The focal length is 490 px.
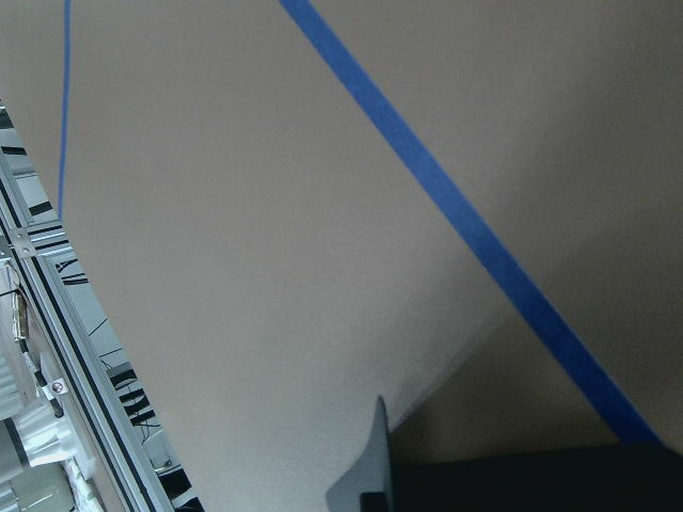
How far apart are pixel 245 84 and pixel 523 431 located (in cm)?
17.5

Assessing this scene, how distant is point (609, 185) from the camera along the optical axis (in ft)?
0.390

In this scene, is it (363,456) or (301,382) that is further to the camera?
(301,382)

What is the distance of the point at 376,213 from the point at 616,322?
0.279 ft

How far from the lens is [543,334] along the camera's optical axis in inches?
5.65

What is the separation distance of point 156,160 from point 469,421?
239 mm

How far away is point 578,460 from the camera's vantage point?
144 millimetres

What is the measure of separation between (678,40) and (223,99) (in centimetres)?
18.4

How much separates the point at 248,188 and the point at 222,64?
5.7cm

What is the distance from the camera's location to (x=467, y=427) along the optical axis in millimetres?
176

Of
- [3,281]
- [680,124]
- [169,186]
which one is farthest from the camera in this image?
[3,281]

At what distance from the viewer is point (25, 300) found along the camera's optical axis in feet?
3.526

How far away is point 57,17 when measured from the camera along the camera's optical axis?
365mm

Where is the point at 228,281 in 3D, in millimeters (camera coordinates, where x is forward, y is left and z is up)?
(281, 64, -15)

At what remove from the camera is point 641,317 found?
12.2 centimetres

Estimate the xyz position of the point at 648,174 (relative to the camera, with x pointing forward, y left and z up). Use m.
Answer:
(0.112, -0.070, 0.018)

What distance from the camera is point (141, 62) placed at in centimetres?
28.4

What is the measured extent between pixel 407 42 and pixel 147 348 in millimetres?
365

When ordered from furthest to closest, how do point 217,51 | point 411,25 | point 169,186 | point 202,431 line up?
point 202,431, point 169,186, point 217,51, point 411,25

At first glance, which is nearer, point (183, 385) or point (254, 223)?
point (254, 223)

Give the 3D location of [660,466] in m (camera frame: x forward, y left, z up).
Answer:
(0.128, -0.083, -0.055)

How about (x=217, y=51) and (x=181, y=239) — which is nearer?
(x=217, y=51)

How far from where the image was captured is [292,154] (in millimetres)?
206
